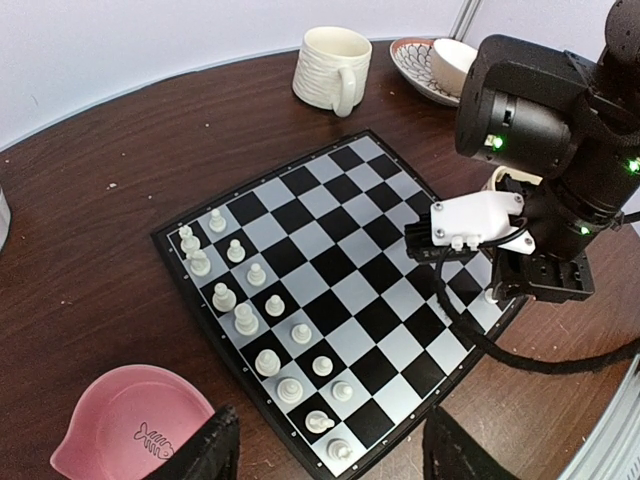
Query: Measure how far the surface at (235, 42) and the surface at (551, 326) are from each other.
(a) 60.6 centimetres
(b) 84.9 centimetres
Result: a
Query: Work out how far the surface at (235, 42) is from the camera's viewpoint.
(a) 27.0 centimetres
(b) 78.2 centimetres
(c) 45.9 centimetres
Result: c
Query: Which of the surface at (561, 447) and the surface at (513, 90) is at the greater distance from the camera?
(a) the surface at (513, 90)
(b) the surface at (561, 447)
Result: b
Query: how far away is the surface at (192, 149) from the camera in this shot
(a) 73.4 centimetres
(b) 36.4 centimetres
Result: b
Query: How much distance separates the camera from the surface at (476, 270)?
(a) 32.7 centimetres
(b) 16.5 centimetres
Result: a
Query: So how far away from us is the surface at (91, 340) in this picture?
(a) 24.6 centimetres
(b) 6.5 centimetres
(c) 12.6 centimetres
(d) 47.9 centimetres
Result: a
